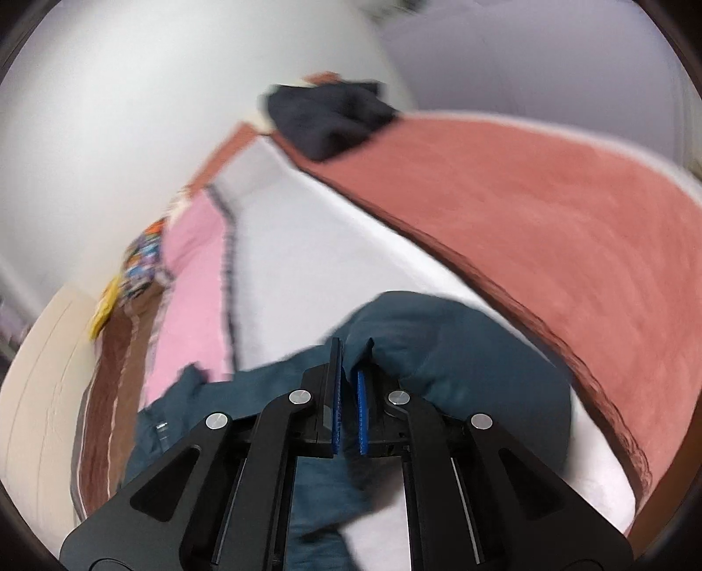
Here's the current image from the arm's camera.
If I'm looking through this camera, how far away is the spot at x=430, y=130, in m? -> 0.539 m
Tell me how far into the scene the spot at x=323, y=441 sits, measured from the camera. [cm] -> 6.4 cm
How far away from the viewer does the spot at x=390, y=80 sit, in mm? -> 1316 mm
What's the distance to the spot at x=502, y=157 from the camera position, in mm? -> 351 mm
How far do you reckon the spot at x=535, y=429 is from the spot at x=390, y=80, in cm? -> 181.2 cm
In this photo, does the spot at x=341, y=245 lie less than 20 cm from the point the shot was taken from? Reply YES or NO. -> NO
